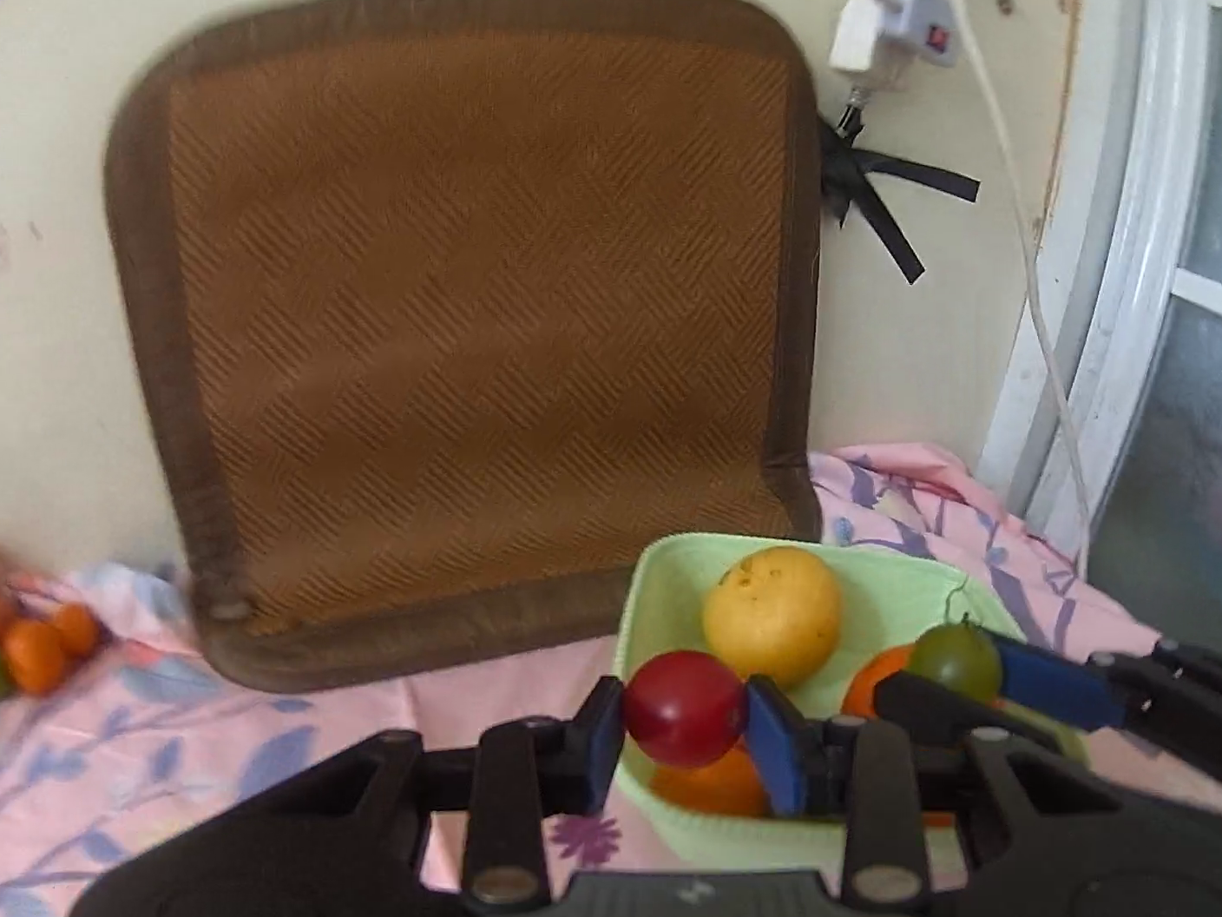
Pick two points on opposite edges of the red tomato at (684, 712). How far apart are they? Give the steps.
Real span ≈ 2.7 cm
Edges: (684, 650), (684, 768)
Span in the image = 768 − 650 = 118 px
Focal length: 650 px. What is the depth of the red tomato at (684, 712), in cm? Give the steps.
Distance from the camera = focal length × real span / span in the image = 650 × 2.7 / 118 = 14.9 cm
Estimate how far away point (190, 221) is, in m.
0.20
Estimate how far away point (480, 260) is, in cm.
28.1
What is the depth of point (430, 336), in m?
0.29
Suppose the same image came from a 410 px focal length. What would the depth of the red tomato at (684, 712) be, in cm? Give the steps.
Distance from the camera = focal length × real span / span in the image = 410 × 2.7 / 118 = 9.4 cm
